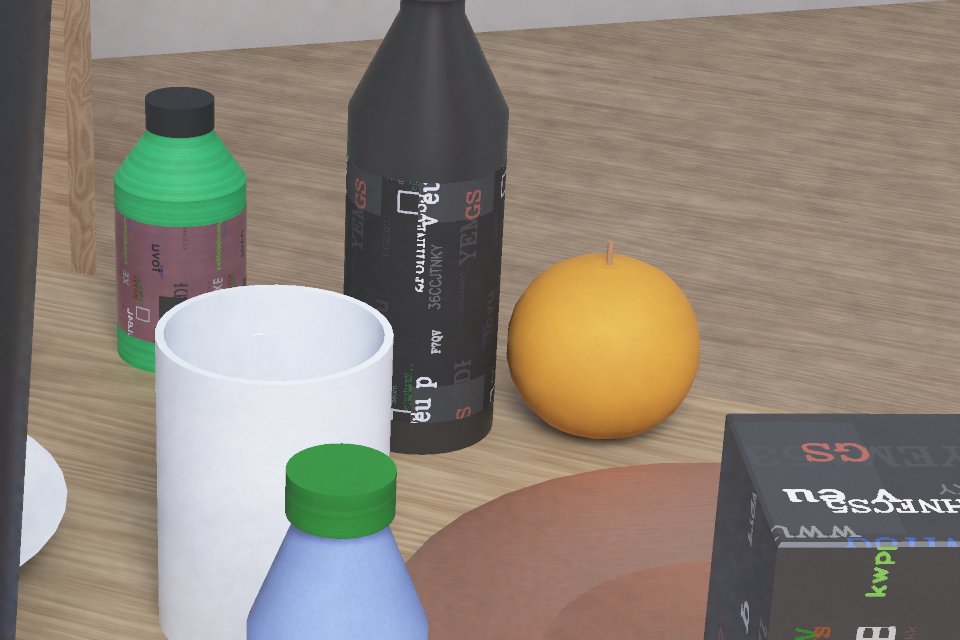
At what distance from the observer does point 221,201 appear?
1.010 metres

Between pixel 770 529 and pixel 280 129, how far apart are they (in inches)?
125.83

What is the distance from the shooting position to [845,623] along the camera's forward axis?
475 millimetres

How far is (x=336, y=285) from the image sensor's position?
10.145 ft

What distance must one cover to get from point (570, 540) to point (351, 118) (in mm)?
192

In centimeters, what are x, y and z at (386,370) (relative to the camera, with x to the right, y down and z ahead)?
(-3.2, 1.7, 80.6)

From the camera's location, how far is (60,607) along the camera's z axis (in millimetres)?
857

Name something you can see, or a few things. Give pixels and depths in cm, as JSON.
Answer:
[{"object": "bottle", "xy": [175, 218], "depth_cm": 100.5}]

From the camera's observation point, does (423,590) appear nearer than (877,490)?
No

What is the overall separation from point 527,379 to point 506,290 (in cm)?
213.0

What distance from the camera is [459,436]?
3.218 ft

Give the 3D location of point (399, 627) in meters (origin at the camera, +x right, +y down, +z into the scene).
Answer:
(-0.022, 0.083, 0.633)

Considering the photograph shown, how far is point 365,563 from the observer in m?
0.626

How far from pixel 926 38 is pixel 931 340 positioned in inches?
52.48

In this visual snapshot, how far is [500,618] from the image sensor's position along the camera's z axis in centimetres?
84.7

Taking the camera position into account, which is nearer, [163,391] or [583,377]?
[163,391]

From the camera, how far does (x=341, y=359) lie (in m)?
0.852

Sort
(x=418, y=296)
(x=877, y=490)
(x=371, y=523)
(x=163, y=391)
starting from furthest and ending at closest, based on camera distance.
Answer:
(x=418, y=296) > (x=163, y=391) > (x=371, y=523) > (x=877, y=490)
